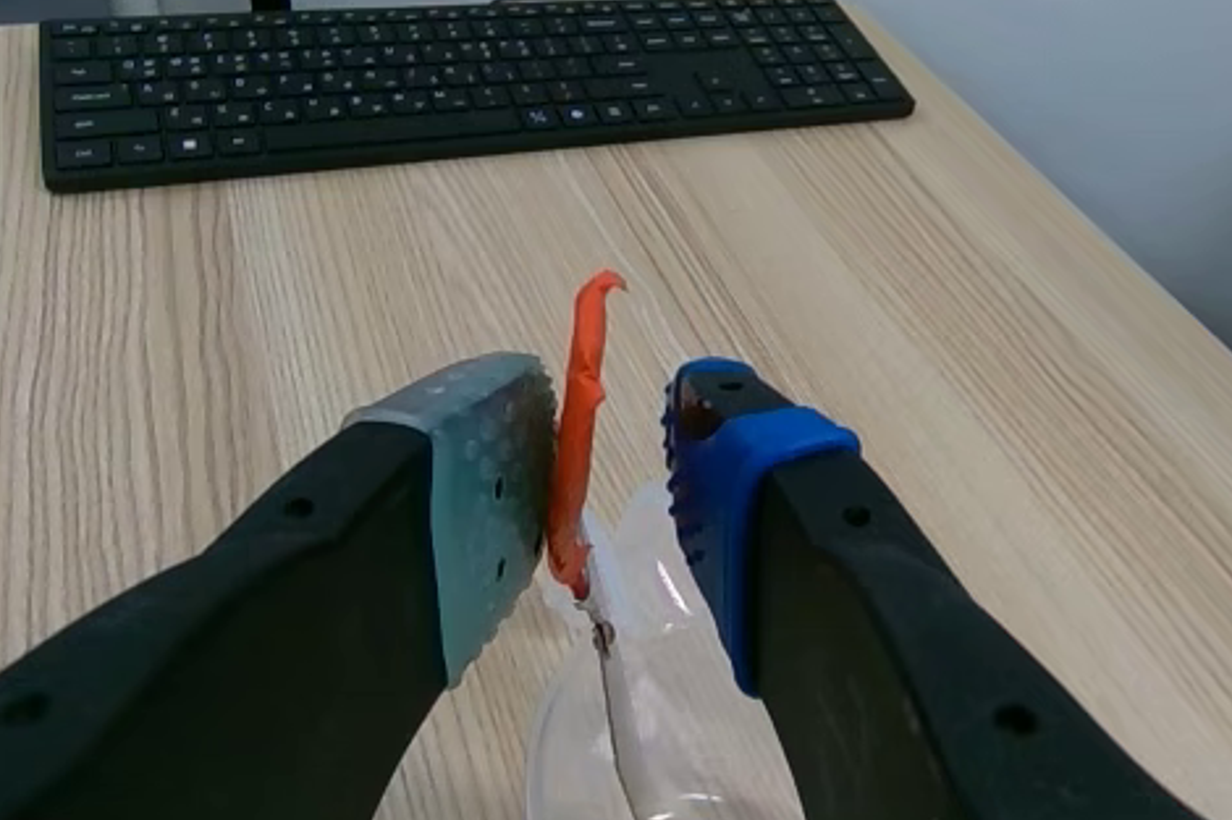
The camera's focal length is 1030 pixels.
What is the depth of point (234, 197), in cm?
42.5
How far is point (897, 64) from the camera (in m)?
0.604
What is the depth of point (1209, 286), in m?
0.707
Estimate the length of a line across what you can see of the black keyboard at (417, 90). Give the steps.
Real size: about 40.9 cm
Edges: (42, 107), (888, 70)
Size in the image = sqrt((888 - 42)^2 + (107 - 70)^2) = 847 px
